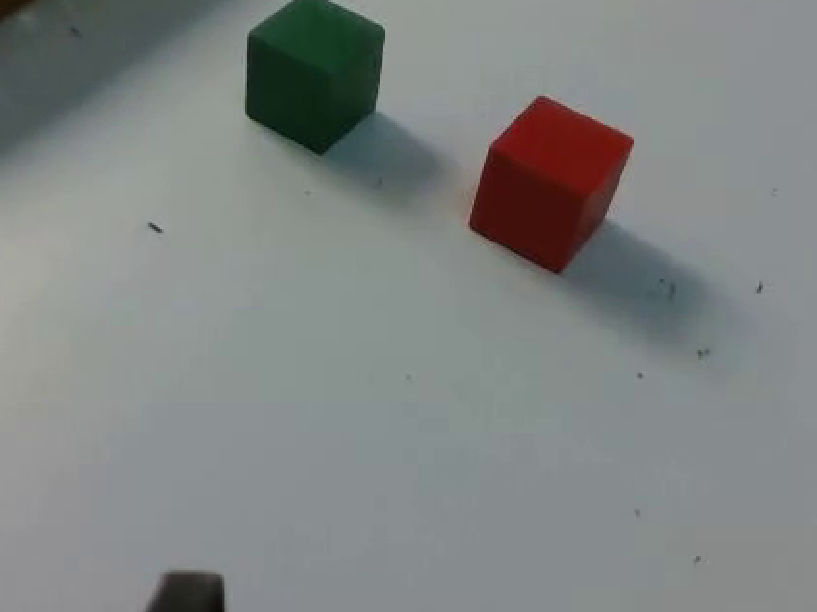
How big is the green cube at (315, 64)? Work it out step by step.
True span: about 6.7 cm
Edges: (281, 133), (343, 9)
Span in pixels = sqrt((343 - 281)^2 + (133 - 9)^2) = 139 px
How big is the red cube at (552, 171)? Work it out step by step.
True span: about 6.8 cm
Edges: (515, 251), (579, 114)
Span in pixels = sqrt((579 - 515)^2 + (251 - 114)^2) = 151 px
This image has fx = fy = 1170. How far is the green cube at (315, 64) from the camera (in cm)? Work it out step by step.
Distance = focal length * true span / span in pixels = 1170 * 6.7 / 139 = 56.4 cm
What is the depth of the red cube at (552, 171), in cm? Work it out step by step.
Distance = focal length * true span / span in pixels = 1170 * 6.8 / 151 = 52.7 cm
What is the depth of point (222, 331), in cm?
51.1
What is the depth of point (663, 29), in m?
0.68
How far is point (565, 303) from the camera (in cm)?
53.3
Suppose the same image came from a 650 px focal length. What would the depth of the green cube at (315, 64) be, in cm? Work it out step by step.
Distance = focal length * true span / span in pixels = 650 * 6.7 / 139 = 31.3 cm
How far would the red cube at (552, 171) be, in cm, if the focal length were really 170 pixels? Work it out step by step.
Distance = focal length * true span / span in pixels = 170 * 6.8 / 151 = 7.7 cm
